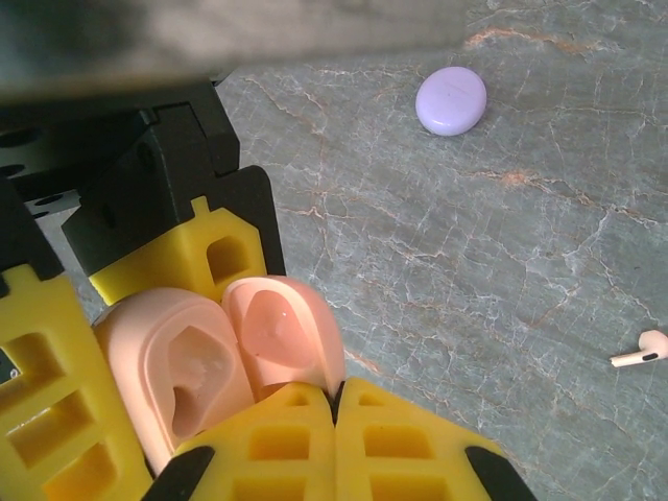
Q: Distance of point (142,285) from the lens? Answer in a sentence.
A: From where the picture was taken, point (142,285) is about 9.1cm away.
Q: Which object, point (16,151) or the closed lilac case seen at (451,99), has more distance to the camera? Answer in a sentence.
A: Given point (16,151) and the closed lilac case seen at (451,99), the farther one from the lens is the closed lilac case seen at (451,99).
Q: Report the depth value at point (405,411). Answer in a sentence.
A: The estimated depth of point (405,411) from the camera is 7.4cm.
